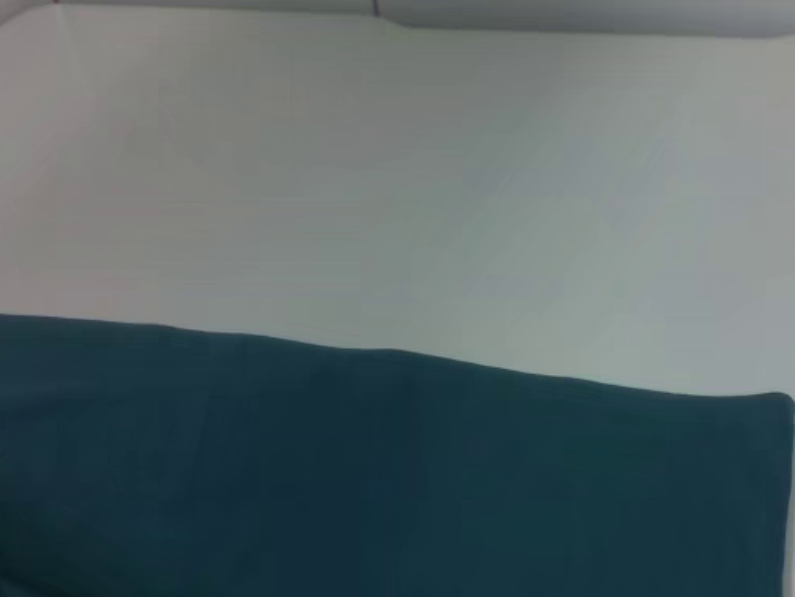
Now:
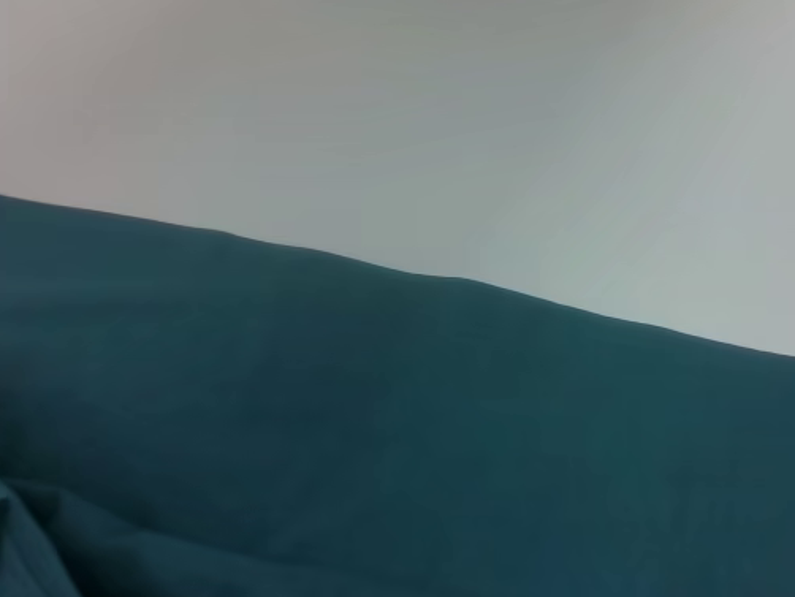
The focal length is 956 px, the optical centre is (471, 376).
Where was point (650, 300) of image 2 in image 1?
[569, 354]
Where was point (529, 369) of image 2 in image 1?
[454, 429]
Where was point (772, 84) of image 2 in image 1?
[683, 146]
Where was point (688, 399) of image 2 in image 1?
[605, 445]
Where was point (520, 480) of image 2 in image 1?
[444, 535]
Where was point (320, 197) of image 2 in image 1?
[256, 283]
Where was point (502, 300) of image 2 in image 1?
[429, 365]
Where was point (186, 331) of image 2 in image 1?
[124, 420]
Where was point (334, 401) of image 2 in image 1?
[266, 474]
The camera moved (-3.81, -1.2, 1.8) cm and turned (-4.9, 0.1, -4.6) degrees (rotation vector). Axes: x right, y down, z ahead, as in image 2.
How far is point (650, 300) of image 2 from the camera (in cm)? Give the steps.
Same point in image 1: (569, 354)
Lens distortion: small
With the camera's turn undone = (569, 354) rotated by (4.9, -0.1, 4.6) degrees = (573, 280)
Parallax in x = 573 - 650 = -77 px
Pixels from centre = 573 - 471 = 102 px
Depth = (focal length × move right - pixels from centre × move ahead) / parallax = (956 × (-3.81) - 102 × 1.8) / (-77) = (-3642.36 - 183.6) / (-77) = -3825.96 / (-77) = 49.7 cm
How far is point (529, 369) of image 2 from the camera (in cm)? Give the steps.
Same point in image 1: (454, 429)
Lens distortion: small
With the camera's turn undone = (454, 429) rotated by (4.9, -0.1, 4.6) degrees = (451, 346)
Parallax in x = 451 - 529 = -78 px
Pixels from centre = 451 - 471 = -20 px
Depth = (focal length × move right - pixels from centre × move ahead) / parallax = (956 × (-3.81) - (-20) × 1.8) / (-78) = (-3642.36 - (-36)) / (-78) = -3606.36 / (-78) = 46.2 cm
